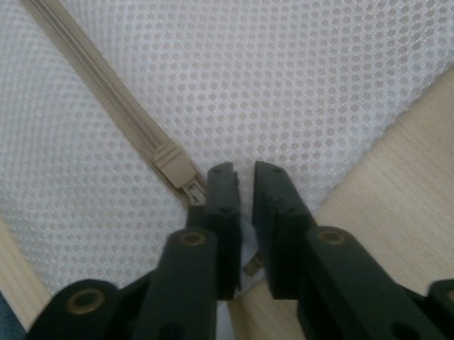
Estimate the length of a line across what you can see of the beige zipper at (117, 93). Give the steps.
True span ≈ 1.2 cm
Opposite edges: (103, 106), (126, 86)
Span in the image = √((126 - 103)² + (106 - 86)²) = 30 px
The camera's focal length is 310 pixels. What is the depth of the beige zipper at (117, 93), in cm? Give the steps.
Depth = focal length × true span / span in the image = 310 × 1.2 / 30 = 12.4 cm
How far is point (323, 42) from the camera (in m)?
0.121
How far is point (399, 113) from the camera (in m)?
0.113
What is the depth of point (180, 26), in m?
0.130
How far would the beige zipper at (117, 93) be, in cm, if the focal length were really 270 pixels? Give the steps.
Depth = focal length × true span / span in the image = 270 × 1.2 / 30 = 10.8 cm
